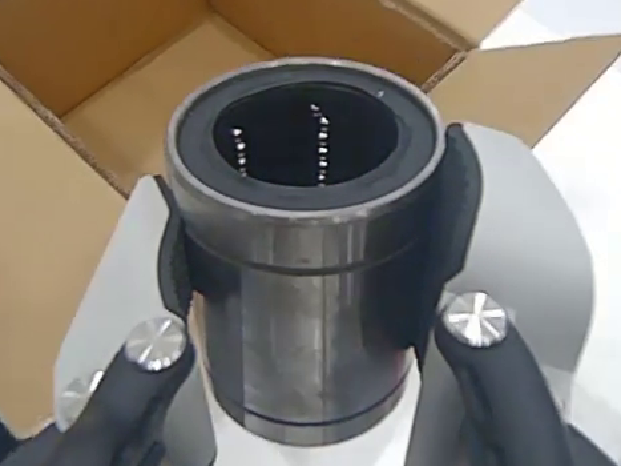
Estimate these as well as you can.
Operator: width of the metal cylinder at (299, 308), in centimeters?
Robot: Maybe 4.1 cm.
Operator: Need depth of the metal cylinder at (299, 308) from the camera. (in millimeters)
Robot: The metal cylinder at (299, 308) sits about 108 mm away.
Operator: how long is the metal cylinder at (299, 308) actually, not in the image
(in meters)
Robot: That's around 0.077 m.
